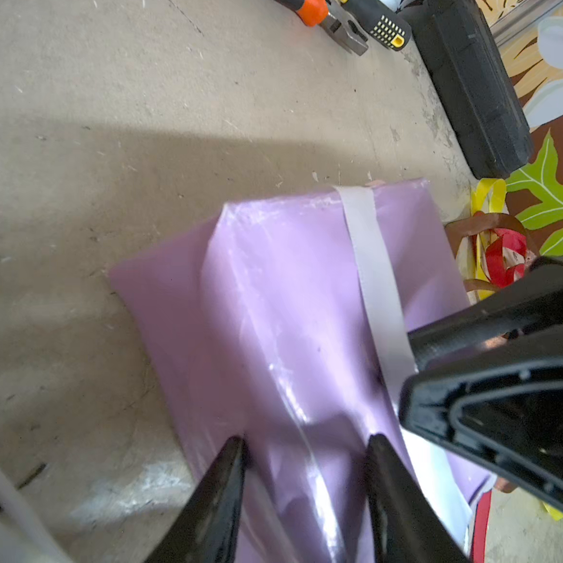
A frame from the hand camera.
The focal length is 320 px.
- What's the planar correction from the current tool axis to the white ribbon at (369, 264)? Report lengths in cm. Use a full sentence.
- To center the white ribbon at (369, 264) on the tool axis, the gripper moves 2.1 cm to the right and 4.0 cm up.
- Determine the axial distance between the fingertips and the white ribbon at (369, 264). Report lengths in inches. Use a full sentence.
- The approach depth from the fingertips to the white ribbon at (369, 264) is about 1.5 in.
